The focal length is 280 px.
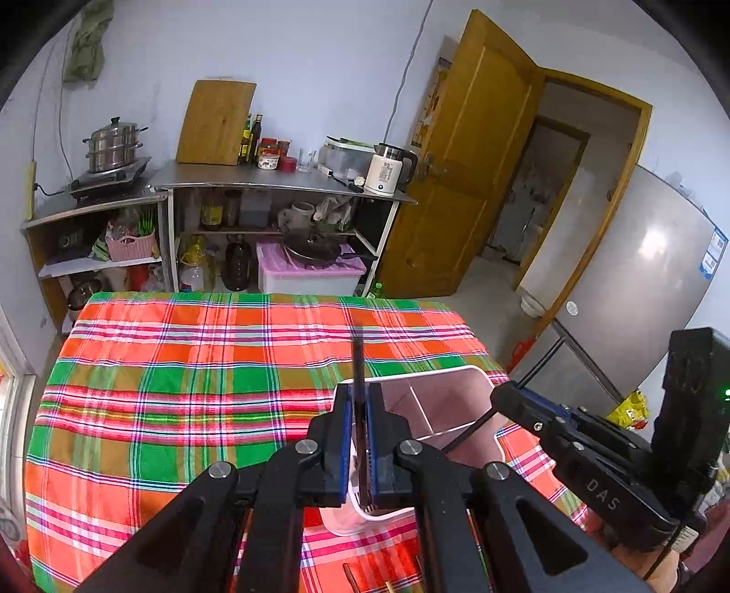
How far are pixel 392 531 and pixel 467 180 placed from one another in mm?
1740

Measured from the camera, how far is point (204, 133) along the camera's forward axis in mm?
965

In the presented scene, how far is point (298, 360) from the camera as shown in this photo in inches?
14.72

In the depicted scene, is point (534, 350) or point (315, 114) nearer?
point (534, 350)

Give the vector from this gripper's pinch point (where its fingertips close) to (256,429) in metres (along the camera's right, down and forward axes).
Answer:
(-0.113, 0.084, 0.140)

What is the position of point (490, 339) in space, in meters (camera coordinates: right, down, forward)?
(0.946, 0.149, 1.910)

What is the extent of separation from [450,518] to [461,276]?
7.355 ft

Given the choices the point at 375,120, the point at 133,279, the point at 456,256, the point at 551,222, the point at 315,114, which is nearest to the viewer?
the point at 133,279

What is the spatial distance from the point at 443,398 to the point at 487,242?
356.7cm

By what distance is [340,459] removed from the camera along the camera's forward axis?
0.077 m

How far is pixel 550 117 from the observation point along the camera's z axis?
6.252ft

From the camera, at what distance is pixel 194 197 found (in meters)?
1.064

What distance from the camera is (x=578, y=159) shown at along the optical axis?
1816 mm

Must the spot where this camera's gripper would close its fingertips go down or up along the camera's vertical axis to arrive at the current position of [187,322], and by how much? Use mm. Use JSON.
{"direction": "up", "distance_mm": 30}

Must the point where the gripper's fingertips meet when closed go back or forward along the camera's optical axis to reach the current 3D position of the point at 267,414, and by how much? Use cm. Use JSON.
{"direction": "forward", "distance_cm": 15.8}

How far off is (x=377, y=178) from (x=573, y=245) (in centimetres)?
224.1

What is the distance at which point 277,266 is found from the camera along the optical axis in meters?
1.269

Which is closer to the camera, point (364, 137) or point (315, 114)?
point (315, 114)

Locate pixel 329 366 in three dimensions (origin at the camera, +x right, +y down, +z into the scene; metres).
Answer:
(-0.045, 0.065, 0.383)

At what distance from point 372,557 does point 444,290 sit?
2084mm

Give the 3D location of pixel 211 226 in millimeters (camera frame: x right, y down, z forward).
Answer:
(-761, -464, 1214)

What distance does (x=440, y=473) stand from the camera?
6.7 cm

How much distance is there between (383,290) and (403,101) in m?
1.231

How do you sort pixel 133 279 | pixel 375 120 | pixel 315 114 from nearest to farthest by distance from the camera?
pixel 133 279
pixel 315 114
pixel 375 120

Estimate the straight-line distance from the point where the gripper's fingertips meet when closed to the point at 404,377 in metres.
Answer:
0.093

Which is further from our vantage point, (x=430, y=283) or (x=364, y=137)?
(x=430, y=283)

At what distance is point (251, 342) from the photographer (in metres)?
0.379
